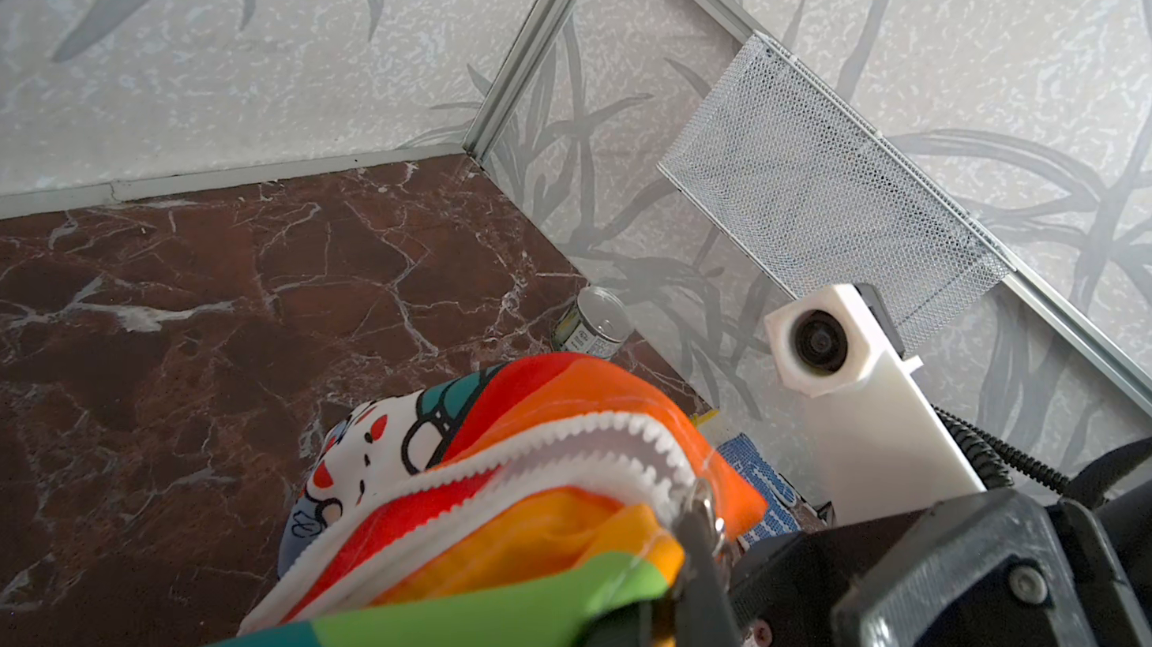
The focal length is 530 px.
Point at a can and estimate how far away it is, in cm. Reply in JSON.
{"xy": [592, 330], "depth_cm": 57.0}
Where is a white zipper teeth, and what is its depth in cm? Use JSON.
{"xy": [645, 426], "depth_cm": 10.3}
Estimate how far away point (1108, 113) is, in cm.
56.0
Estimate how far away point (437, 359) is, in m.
0.490
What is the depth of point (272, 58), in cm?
48.0
